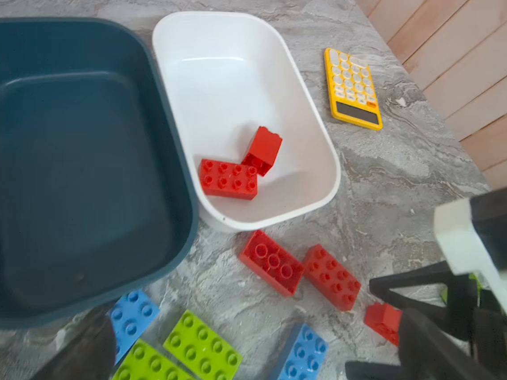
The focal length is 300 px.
[request] If the teal tub at (59, 159) were slid sideways to the farther side edge of the photo, which edge would it reach, left or right?
Options: right | left
[reply] right
[request] To slide the teal tub at (59, 159) away from the centre of the photo, which side of it should I push, left or right?
Options: right | left
[reply] right
